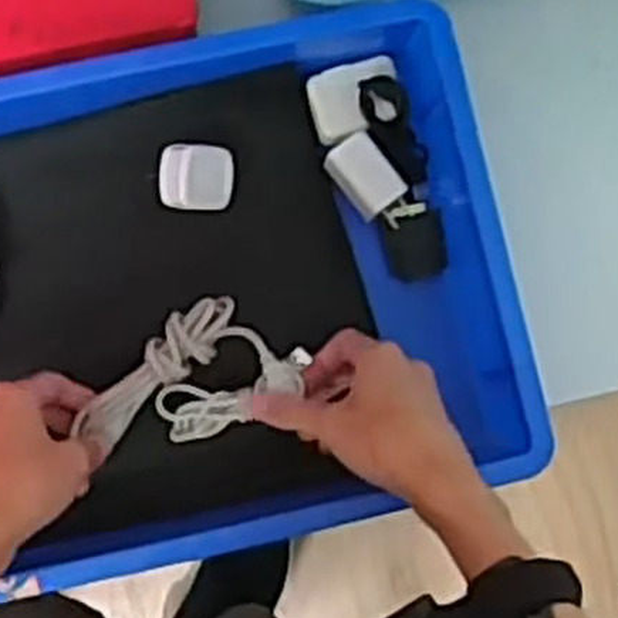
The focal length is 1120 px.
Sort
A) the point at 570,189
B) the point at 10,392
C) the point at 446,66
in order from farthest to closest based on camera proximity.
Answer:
the point at 570,189 > the point at 446,66 > the point at 10,392

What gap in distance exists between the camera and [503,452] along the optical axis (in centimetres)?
66.4

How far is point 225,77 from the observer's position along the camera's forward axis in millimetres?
701

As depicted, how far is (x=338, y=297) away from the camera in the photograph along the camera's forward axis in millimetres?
728

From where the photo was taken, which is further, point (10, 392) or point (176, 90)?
point (176, 90)

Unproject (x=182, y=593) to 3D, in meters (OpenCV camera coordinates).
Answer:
(-0.160, 0.359, 1.426)

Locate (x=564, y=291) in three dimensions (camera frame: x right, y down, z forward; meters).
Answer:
(0.180, -0.012, 0.801)

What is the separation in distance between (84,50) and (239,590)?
0.883 meters

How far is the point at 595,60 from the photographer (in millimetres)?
768

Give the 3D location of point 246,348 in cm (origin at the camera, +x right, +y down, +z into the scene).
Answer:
(-3.8, 2.4, 67.3)

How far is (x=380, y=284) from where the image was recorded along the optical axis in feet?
2.370

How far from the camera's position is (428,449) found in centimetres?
56.8

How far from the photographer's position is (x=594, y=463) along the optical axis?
57.81 inches

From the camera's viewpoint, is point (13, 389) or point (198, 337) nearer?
point (13, 389)

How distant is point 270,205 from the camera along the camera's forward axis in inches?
28.69

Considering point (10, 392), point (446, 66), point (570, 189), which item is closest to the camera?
point (10, 392)

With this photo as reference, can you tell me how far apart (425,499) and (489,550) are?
4.1 cm

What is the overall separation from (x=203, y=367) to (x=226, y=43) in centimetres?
20.0

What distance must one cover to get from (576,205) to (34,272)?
37.5 cm

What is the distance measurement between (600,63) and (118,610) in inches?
37.86

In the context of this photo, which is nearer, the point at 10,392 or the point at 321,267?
the point at 10,392

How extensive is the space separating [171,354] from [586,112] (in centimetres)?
33.8

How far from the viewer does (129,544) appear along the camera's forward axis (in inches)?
24.98
